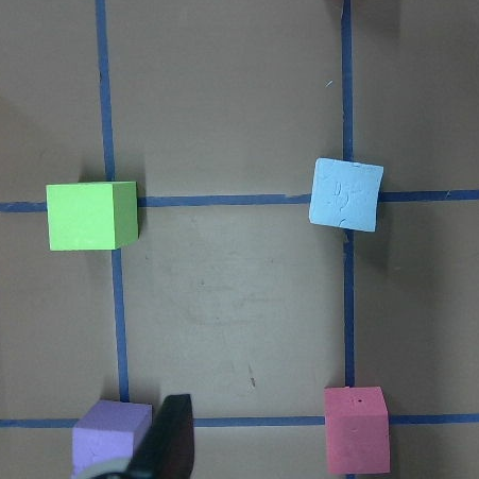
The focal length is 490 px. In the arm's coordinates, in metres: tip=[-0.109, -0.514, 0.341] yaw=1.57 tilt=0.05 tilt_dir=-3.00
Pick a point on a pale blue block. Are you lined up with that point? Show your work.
Pale blue block: pixel (344, 198)
Going straight down, the gripper lands at: (318, 259)
Gap right in the picture ≈ 0.023 m
Gap up in the picture ≈ 0.063 m
Picture right, in the arm's axes = (cos(yaw), sin(yaw)) = (cos(1.57), sin(1.57)) = (0.001, 1.000)
Picture up, in the arm's axes = (-sin(yaw), cos(yaw)) = (-1.000, 0.001)
Move = gap right · picture right + gap up · picture up = 0.023 · (0.001, 1.000) + 0.063 · (-1.000, 0.001) = (-0.063, 0.023) m
Target = tip + move = (-0.109, -0.514) + (-0.063, 0.023) = (-0.172, -0.491) m
Distance to move = √((-0.063)² + 0.023²) = 0.067 m
Lined up (within 0.02 m)? 0.067 ≥ 0.02, so no
